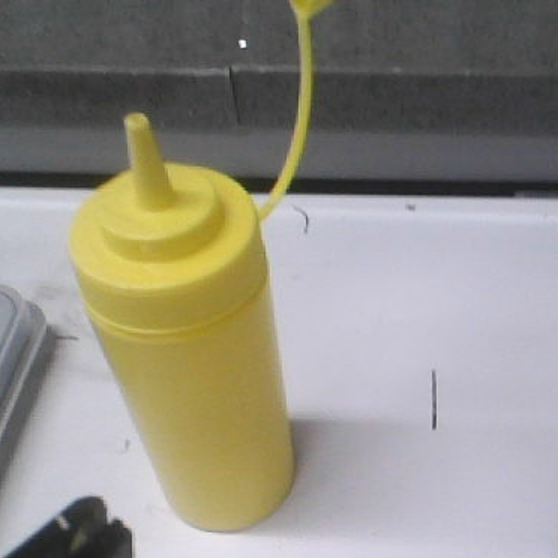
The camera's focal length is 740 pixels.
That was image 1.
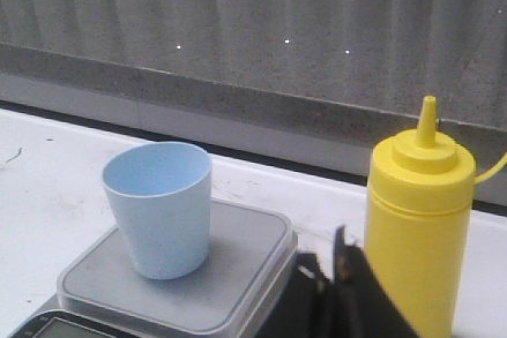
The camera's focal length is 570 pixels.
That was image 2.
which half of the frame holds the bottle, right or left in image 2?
right

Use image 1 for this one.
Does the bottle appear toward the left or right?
left

